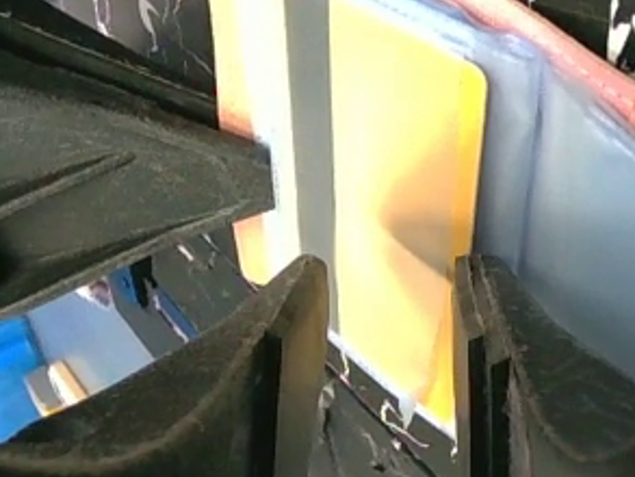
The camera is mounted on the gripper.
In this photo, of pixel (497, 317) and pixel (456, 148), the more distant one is pixel (456, 148).
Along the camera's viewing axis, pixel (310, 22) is 6.0 in out.
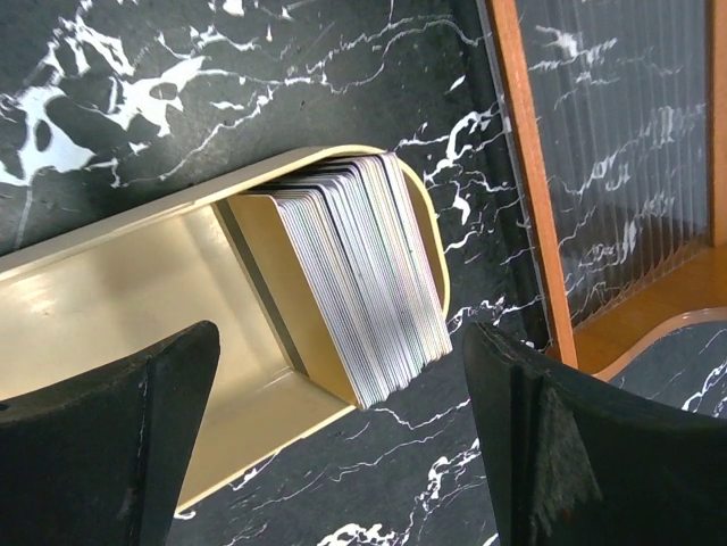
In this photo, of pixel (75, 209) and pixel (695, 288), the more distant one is pixel (695, 288).
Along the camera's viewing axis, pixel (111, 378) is 3.7 in out.
